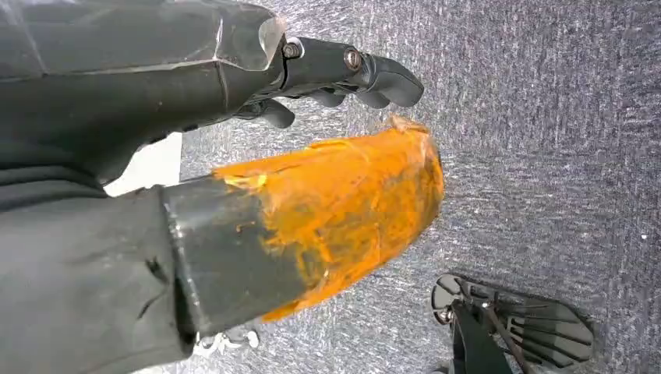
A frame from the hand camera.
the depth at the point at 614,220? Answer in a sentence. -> The scene depth at the point at 614,220 is 0.456 m.
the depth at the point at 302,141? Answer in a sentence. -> The scene depth at the point at 302,141 is 0.846 m.
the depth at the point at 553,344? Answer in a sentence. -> The scene depth at the point at 553,344 is 0.490 m.
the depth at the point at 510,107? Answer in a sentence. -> The scene depth at the point at 510,107 is 0.539 m.
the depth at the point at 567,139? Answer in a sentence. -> The scene depth at the point at 567,139 is 0.490 m.
